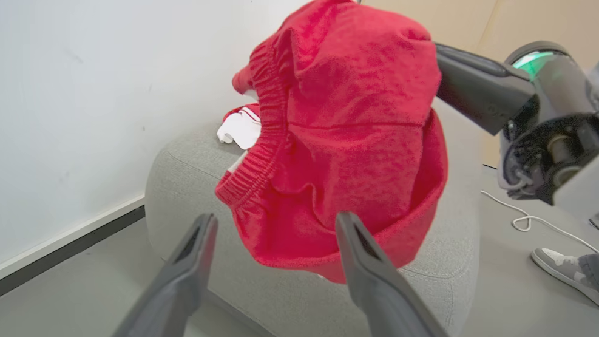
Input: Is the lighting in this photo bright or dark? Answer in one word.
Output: Bright
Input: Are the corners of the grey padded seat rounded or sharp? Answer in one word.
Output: Rounded
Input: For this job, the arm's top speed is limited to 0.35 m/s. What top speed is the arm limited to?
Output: 0.35 m/s
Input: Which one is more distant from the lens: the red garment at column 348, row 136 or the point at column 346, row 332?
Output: The point at column 346, row 332.
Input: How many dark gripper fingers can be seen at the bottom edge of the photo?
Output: Two fingers
